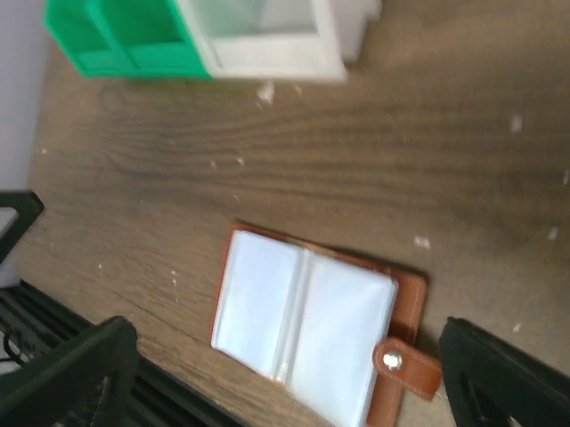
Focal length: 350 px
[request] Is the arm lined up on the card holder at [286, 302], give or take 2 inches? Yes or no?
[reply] no
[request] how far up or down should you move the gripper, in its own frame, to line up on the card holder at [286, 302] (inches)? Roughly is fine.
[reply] 3 inches down
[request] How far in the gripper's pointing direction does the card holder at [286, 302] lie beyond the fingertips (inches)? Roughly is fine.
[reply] around 5 inches
